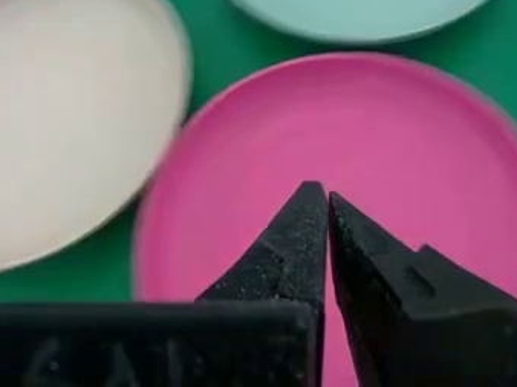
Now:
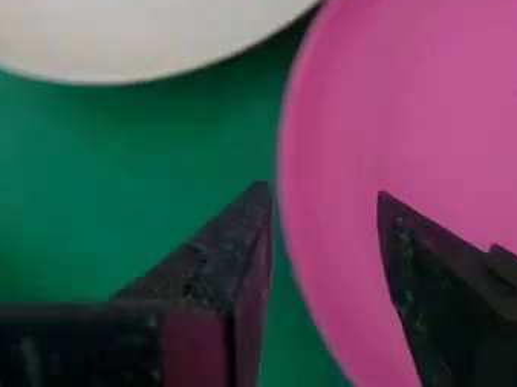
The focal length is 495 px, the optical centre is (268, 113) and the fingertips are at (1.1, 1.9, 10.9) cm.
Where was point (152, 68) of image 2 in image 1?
[45, 248]
